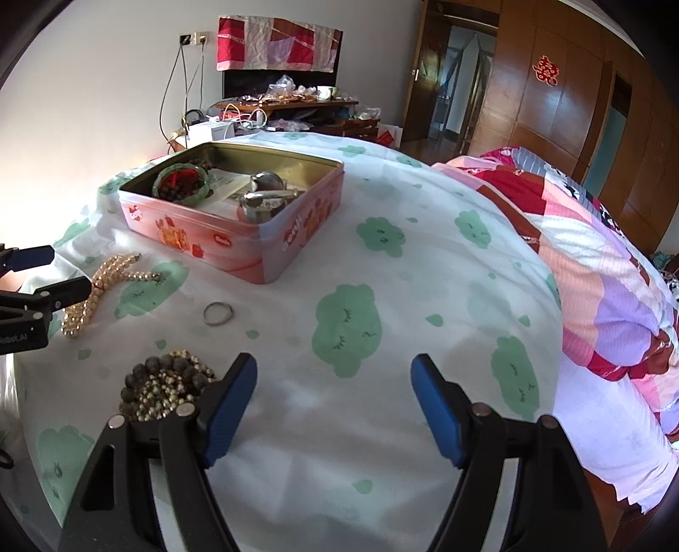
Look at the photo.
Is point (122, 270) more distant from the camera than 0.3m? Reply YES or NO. NO
